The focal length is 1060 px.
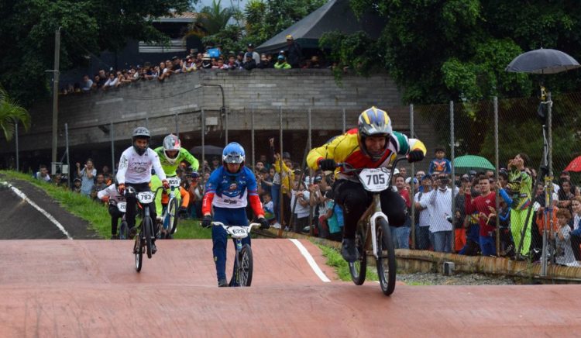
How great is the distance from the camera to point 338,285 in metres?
11.0

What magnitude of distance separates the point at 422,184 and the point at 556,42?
1132cm

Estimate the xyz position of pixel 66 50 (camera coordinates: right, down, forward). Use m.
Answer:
(-8.36, -4.40, 39.47)

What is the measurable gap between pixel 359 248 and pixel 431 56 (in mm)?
18858

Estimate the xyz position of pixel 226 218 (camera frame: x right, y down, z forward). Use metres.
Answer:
(-0.78, 0.60, 12.89)

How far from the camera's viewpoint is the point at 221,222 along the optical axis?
12.8 meters

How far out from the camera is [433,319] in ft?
30.8

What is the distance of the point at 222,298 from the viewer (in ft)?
32.7

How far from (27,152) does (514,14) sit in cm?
2231

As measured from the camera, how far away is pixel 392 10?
2828 centimetres

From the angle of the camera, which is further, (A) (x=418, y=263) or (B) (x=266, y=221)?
(A) (x=418, y=263)

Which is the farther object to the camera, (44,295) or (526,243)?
(526,243)

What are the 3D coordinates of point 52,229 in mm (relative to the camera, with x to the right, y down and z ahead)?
(-5464, 1395, 24297)

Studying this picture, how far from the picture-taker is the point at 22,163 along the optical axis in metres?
43.7

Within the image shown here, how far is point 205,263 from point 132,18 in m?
27.2

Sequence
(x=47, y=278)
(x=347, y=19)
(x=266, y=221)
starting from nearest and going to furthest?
(x=266, y=221), (x=47, y=278), (x=347, y=19)

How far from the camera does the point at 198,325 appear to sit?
29.7ft

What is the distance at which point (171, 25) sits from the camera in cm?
5828

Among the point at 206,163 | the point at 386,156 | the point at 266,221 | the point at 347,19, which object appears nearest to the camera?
the point at 386,156

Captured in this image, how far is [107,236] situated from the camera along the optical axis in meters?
22.2

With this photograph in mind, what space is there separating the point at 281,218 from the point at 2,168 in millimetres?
23194

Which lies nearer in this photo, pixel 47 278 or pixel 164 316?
pixel 164 316

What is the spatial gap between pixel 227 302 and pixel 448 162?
855 centimetres
